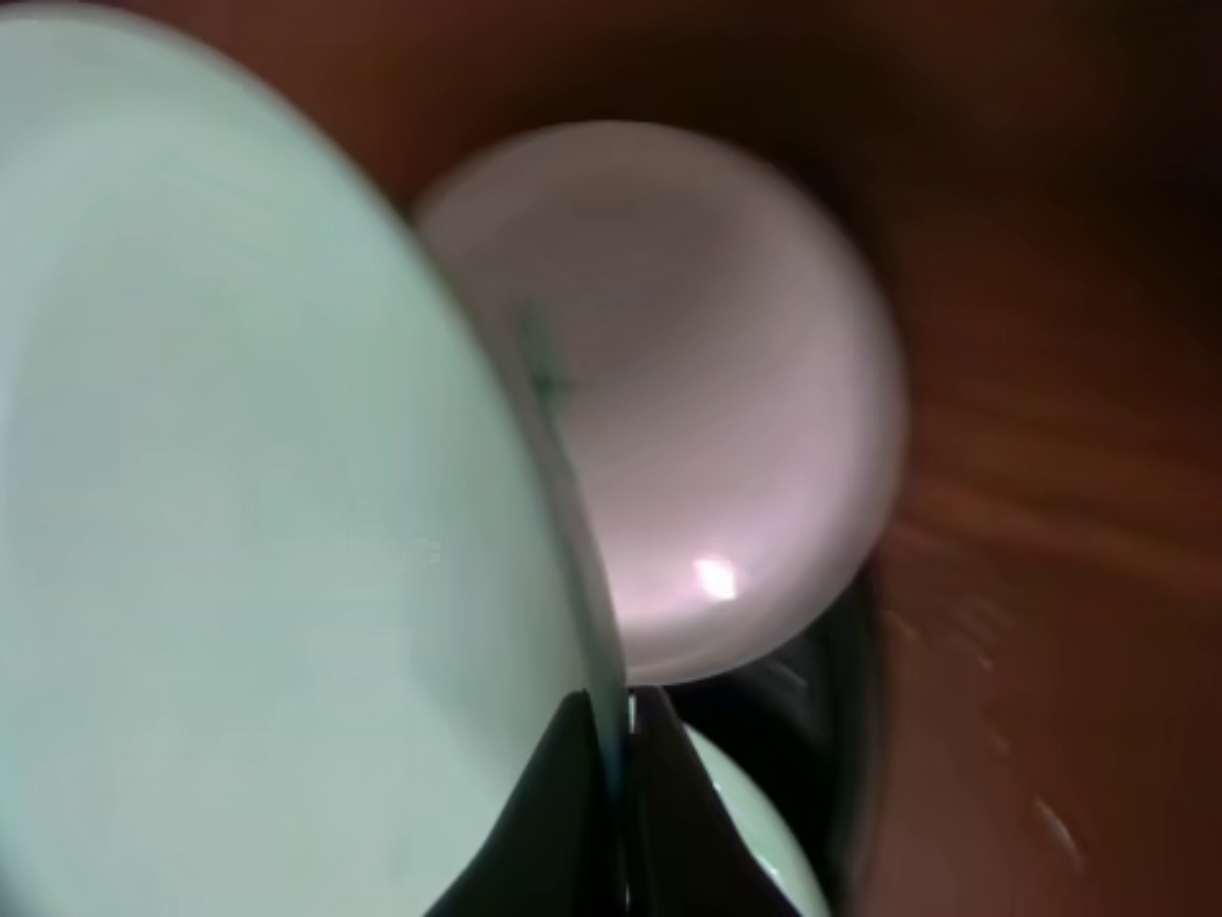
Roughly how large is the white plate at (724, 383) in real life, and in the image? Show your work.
Real size ≈ 19.3 cm
Edges: (585, 125), (811, 623)
Size in pixels = √((811 - 585)² + (623 - 125)²) = 547 px
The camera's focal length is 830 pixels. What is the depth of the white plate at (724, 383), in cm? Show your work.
Depth = focal length × real size / size in pixels = 830 × 19.3 / 547 = 29.3 cm
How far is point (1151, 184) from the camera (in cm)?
28.7
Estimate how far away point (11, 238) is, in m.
0.15
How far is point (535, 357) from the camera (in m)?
0.30
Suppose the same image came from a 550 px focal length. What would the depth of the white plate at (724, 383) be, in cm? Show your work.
Depth = focal length × real size / size in pixels = 550 × 19.3 / 547 = 19.4 cm
